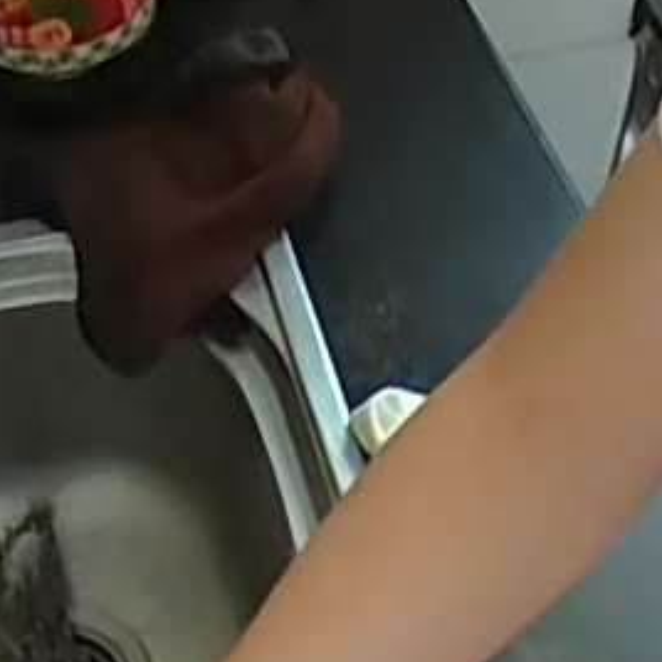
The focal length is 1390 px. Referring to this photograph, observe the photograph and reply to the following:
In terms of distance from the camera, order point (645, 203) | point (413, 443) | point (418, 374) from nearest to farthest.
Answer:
point (645, 203), point (413, 443), point (418, 374)

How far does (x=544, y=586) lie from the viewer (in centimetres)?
42.8

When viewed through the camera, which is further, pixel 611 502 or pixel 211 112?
pixel 211 112

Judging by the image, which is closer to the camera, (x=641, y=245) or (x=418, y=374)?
(x=641, y=245)

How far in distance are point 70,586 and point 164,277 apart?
213 millimetres

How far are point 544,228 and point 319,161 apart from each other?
0.394 ft

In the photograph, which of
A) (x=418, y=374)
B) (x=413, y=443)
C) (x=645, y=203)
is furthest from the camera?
(x=418, y=374)

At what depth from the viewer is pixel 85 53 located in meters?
0.743

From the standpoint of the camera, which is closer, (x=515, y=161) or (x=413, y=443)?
(x=413, y=443)

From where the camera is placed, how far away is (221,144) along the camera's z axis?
677 millimetres

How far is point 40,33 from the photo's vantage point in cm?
72.2

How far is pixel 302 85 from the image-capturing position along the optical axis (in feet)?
2.337

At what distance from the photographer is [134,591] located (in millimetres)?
810

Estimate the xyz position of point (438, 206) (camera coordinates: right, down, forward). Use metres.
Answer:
(0.056, -0.065, 0.727)

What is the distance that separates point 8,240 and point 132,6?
5.76 inches

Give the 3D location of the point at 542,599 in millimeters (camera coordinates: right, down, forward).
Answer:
(63, 80, 430)

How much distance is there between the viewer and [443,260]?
707 mm

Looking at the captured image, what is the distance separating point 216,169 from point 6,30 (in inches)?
5.67

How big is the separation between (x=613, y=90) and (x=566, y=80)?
46 millimetres

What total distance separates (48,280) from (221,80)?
138 millimetres

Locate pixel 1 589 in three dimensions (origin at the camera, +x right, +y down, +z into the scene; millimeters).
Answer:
(-180, 140, 765)

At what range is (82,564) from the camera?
2.623 feet

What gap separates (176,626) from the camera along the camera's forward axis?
31.20 inches
